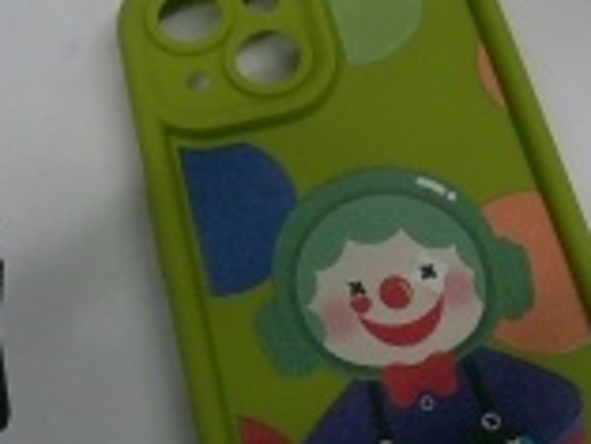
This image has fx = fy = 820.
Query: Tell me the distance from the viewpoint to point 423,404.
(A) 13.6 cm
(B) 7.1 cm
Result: (A) 13.6 cm
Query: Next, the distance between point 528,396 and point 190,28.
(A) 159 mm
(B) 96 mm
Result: (B) 96 mm
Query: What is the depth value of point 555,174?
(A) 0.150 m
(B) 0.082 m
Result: (A) 0.150 m
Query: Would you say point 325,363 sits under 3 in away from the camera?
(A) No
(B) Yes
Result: (A) No
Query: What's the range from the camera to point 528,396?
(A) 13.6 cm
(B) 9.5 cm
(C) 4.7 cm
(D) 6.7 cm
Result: (A) 13.6 cm
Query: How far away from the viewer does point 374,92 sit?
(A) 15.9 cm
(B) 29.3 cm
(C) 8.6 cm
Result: (A) 15.9 cm
